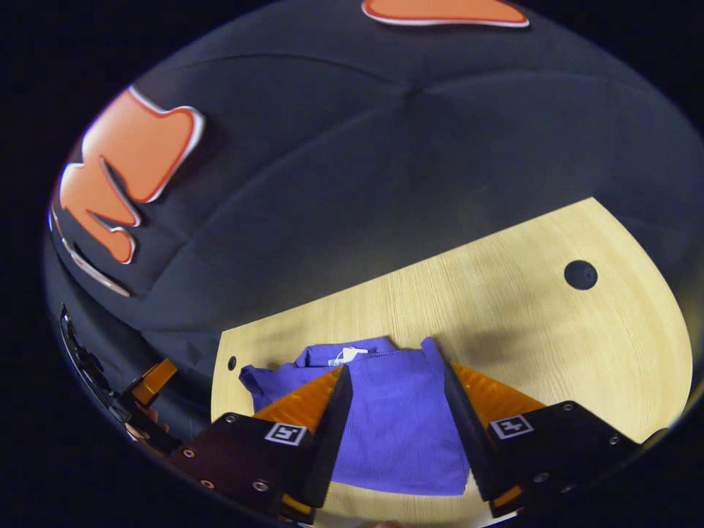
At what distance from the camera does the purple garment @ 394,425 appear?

9.6 inches

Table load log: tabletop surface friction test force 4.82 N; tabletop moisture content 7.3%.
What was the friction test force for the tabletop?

4.82 N

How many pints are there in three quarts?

Six pints

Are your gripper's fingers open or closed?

Open

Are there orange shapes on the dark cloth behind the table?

Yes, there are orange shapes with white edges on the dark cloth.

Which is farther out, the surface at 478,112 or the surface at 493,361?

the surface at 493,361

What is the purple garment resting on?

The wooden table

